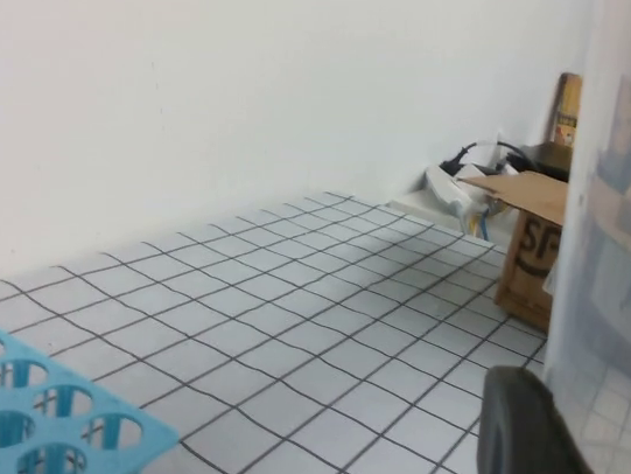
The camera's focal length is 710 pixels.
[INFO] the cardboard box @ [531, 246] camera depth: 62 centimetres
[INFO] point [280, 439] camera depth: 42 centimetres
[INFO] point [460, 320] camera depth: 64 centimetres
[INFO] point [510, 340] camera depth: 61 centimetres
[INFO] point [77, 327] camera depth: 50 centimetres
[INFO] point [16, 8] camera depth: 49 centimetres
